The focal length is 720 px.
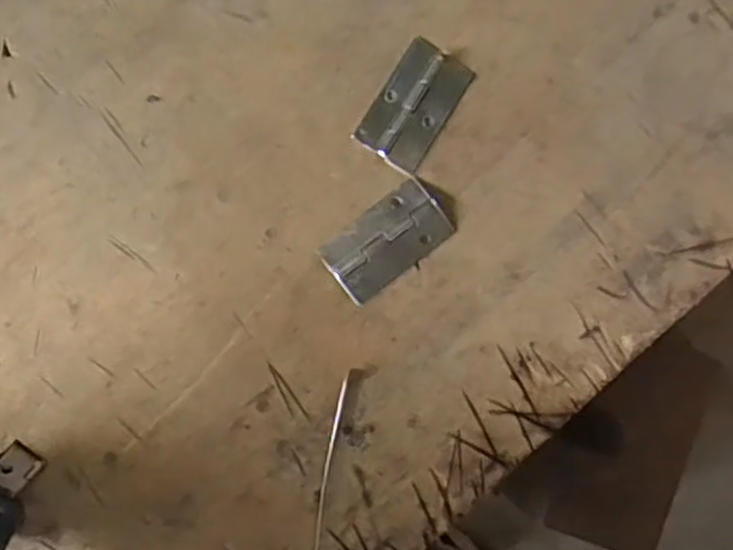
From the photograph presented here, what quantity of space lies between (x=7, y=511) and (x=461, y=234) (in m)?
0.216

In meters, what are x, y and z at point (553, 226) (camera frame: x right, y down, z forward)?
(0.078, -0.021, 0.310)

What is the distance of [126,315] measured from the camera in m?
0.296

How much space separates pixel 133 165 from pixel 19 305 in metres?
0.075

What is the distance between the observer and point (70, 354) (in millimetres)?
294

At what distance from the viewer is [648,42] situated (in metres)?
0.316

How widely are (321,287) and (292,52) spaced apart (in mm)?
101

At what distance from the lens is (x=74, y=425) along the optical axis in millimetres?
293

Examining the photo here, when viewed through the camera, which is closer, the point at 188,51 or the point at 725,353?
the point at 188,51

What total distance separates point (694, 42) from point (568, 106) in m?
0.062

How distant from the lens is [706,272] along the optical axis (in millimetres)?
313

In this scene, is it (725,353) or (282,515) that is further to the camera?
(725,353)

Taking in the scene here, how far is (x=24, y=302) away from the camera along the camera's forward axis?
0.962ft

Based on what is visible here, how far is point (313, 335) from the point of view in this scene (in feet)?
0.989

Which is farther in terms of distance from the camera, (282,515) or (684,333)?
(684,333)

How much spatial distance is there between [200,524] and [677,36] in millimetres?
287

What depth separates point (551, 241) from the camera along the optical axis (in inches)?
12.20

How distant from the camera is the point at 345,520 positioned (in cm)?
30.1

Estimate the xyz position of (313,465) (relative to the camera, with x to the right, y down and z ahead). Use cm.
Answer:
(-2.2, 7.9, 30.0)

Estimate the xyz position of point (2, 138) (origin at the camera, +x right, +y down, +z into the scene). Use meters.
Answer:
(-0.152, -0.057, 0.295)

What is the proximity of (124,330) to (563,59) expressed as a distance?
21.7cm
